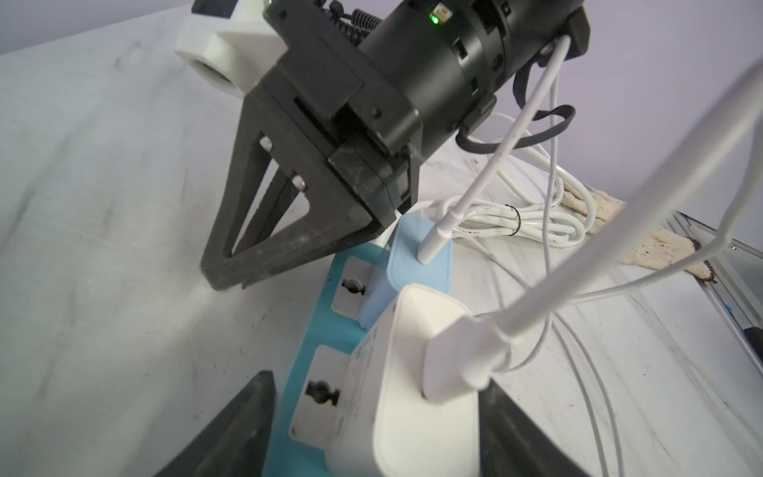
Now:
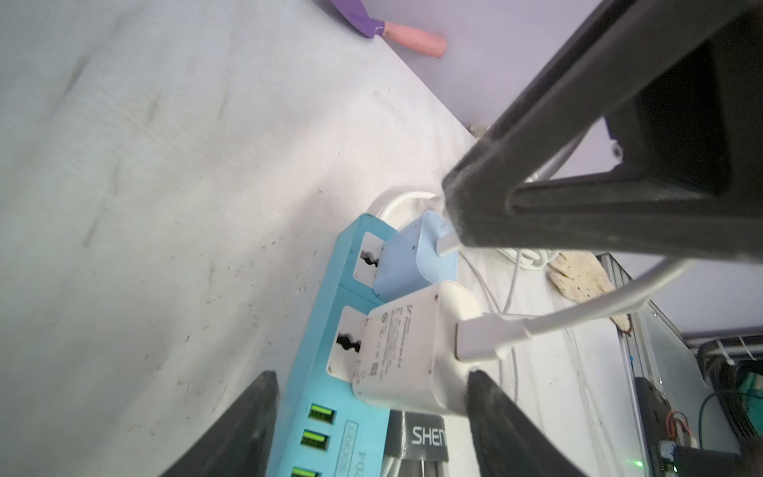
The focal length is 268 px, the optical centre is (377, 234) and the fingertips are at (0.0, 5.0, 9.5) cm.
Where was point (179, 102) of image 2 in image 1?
[135, 201]
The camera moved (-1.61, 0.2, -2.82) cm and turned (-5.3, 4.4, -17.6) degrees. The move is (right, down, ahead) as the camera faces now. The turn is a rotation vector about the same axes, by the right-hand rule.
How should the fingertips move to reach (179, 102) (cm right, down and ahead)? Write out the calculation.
In image 1: (135, 201)
Lens distortion: small
With the camera's turn undone = (135, 201) rotated by (5.3, -4.4, 17.6) degrees = (115, 89)
Parallax in x = 115 - 179 = -64 px
Pixels from centre = 115 - 377 = -262 px
Depth = (focal length * move right - pixels from centre * move ahead) / parallax = (268 * (-1.61) - (-262) * (-2.82)) / (-64) = (-431.48 - 738.84) / (-64) = -1170.32 / (-64) = 18.3 cm
Right of the camera ~ -13.6 cm
Down from the camera ~ -8.5 cm
Offset = (right, down, depth) - fingertips = (-13.6, -8.5, 18.3) - (0.0, 5.0, 9.5) = (-13.6, -13.5, 8.8) cm
Would the fingertips close on that exact spot? no
